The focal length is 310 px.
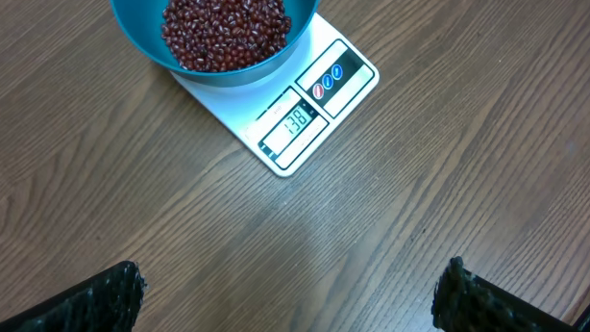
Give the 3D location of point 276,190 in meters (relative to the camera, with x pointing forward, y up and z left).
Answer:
(0.321, -0.025, 0.019)

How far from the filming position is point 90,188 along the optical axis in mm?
317

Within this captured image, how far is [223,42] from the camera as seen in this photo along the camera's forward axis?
282 millimetres

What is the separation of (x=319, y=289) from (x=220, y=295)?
0.097 meters

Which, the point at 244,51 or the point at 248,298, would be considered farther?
the point at 248,298

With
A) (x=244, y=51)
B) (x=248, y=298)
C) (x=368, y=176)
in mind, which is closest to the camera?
(x=244, y=51)

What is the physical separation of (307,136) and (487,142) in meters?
0.196

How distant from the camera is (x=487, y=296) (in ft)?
0.239

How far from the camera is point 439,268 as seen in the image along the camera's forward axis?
31.2 cm

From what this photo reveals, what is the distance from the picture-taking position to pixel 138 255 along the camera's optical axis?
1.007ft

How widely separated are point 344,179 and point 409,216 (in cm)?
7.7

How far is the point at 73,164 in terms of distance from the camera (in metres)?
0.321

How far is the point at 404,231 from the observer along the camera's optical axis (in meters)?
0.317

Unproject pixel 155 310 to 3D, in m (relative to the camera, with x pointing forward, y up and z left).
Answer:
(0.299, -0.140, 0.136)

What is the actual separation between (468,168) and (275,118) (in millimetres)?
210

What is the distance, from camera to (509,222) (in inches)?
12.65

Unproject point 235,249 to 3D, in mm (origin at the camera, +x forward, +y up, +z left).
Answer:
(310, -83, 59)

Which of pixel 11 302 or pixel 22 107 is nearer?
pixel 11 302

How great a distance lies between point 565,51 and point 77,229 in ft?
1.846

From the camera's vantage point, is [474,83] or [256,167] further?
[474,83]

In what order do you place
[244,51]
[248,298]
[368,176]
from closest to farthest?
[244,51]
[248,298]
[368,176]

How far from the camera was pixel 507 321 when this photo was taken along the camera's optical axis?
6.6 cm

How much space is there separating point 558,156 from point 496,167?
0.071 metres
